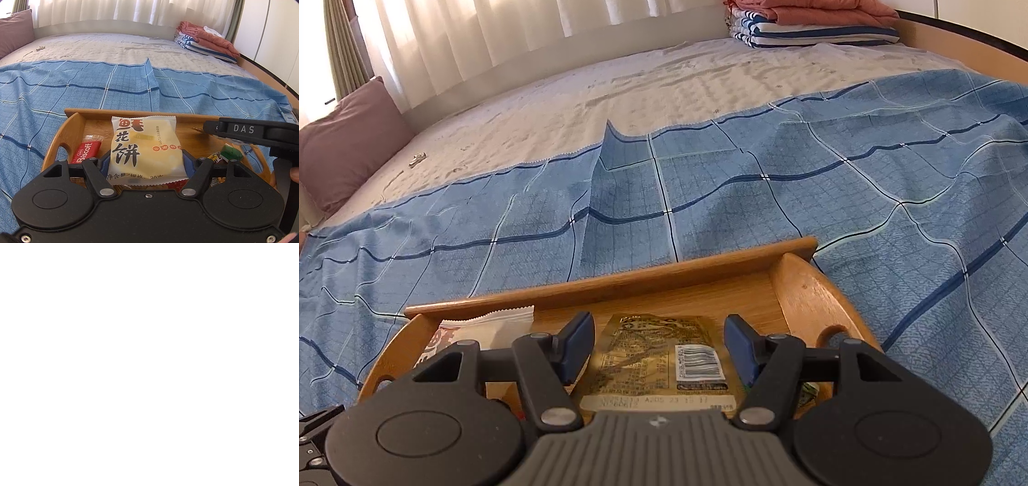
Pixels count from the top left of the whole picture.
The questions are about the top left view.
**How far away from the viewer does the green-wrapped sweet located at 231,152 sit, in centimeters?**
Roughly 20.8 centimeters.

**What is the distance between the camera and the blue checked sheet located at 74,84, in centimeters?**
Depth: 31.7 centimeters.

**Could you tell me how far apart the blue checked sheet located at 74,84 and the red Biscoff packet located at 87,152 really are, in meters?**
Just about 0.229 meters.

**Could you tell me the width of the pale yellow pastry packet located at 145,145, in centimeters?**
I'd say 7.1 centimeters.

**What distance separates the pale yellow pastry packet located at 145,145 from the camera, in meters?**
The camera is 0.141 meters from the pale yellow pastry packet located at 145,145.

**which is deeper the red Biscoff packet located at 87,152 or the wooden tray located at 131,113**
The wooden tray, by depth.

